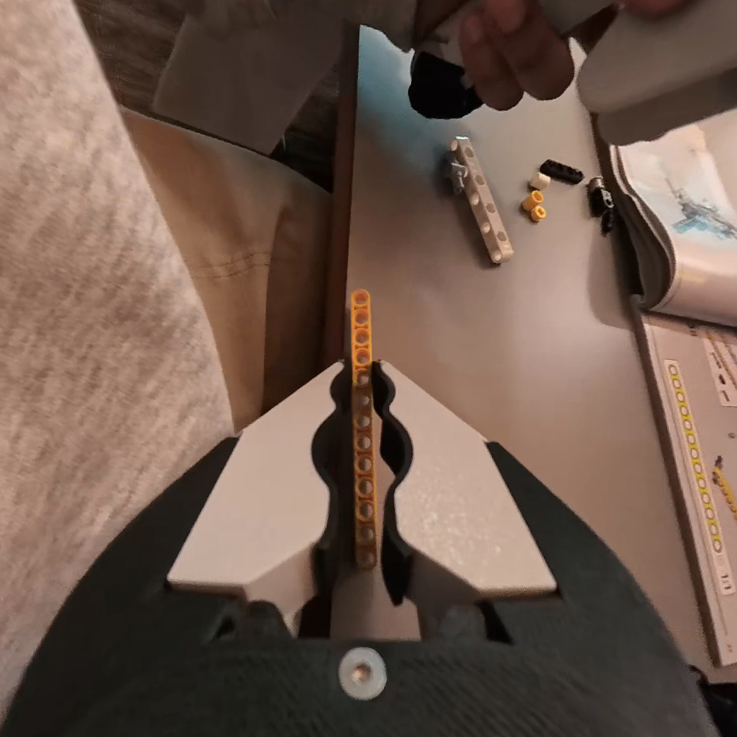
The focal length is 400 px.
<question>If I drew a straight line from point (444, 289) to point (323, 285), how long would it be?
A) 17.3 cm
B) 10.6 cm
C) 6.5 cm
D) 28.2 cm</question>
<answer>C)</answer>
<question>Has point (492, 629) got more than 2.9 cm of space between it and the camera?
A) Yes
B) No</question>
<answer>A)</answer>
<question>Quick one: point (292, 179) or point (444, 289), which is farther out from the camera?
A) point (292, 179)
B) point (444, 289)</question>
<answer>A)</answer>
